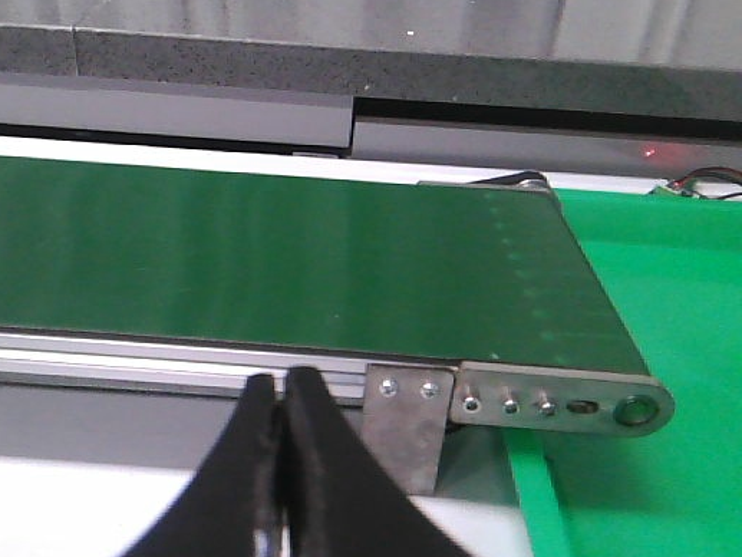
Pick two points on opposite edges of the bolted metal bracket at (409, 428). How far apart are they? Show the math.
Physical size ~ 3.3 cm
Endpoints: (363, 422), (444, 433)
Size in pixels = sqrt((444 - 363)**2 + (433 - 422)**2) = 82 px
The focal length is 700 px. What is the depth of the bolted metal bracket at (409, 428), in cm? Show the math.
Depth = focal length * physical size / size in pixels = 700 * 3.3 / 82 = 28.2 cm
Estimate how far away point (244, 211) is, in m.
0.361
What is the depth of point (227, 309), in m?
0.291
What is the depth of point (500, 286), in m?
0.313
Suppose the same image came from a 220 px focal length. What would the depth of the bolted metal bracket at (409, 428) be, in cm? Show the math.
Depth = focal length * physical size / size in pixels = 220 * 3.3 / 82 = 8.9 cm
